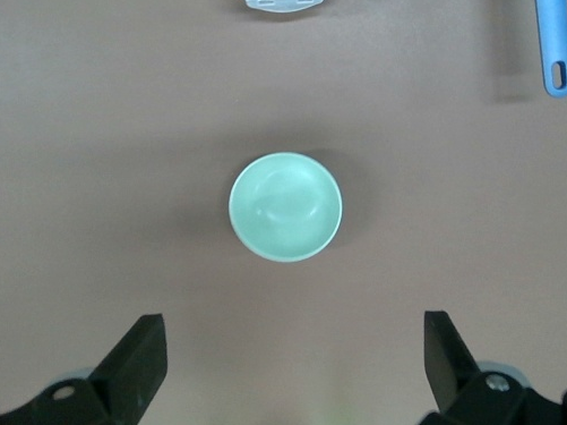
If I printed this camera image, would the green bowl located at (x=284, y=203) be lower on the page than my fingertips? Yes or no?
no

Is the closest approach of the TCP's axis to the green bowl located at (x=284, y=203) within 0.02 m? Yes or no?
no

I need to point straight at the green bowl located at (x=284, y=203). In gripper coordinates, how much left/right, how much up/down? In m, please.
left 0.036 m, down 0.042 m

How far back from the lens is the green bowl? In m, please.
0.566 m

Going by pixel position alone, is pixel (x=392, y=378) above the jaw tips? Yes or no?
no

